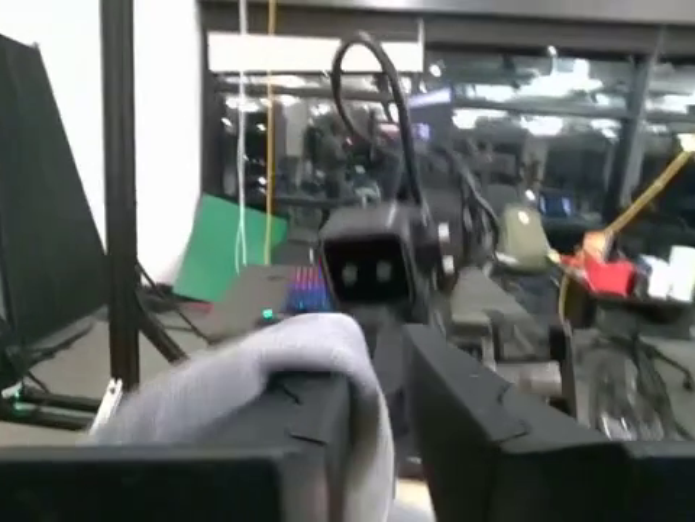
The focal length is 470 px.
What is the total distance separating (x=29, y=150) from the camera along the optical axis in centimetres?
289.2

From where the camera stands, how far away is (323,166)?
3916 millimetres

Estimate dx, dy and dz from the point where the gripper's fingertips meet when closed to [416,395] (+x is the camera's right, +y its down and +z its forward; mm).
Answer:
(5, 8, -17)

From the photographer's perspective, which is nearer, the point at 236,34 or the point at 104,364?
the point at 104,364

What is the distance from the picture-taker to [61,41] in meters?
3.087

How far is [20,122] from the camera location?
9.285 ft

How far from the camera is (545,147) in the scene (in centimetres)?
365.1

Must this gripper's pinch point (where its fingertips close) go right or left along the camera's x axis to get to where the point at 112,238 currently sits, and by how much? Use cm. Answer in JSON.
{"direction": "left", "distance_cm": 35.9}

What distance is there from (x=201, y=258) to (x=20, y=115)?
160.1 centimetres

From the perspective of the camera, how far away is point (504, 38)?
3477 mm

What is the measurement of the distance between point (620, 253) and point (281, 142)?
2663 millimetres

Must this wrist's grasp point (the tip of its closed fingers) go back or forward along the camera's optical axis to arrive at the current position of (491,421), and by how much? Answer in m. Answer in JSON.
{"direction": "back", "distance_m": 0.046}

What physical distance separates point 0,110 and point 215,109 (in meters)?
1.612

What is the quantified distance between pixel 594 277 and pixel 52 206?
3.322 meters

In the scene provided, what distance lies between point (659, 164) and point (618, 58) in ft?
2.744

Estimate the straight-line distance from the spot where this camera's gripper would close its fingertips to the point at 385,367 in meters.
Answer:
0.099

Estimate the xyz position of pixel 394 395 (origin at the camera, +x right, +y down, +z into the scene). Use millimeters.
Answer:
(20, 58, 201)

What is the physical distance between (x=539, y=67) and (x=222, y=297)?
3.254 m

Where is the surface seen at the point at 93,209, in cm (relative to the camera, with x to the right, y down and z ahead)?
(-188.0, -37.9, 340.6)

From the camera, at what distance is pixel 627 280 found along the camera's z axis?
88.19 inches

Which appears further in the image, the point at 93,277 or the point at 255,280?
the point at 93,277

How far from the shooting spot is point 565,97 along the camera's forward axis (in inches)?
140.18

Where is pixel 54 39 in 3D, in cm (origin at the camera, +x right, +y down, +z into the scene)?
(-197.3, -148.3, 308.0)

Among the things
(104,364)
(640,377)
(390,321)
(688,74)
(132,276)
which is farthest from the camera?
(688,74)

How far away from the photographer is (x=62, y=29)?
10.070ft

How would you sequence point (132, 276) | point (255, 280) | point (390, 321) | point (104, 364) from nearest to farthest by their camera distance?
1. point (390, 321)
2. point (132, 276)
3. point (255, 280)
4. point (104, 364)

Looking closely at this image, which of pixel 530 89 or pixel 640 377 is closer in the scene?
pixel 640 377
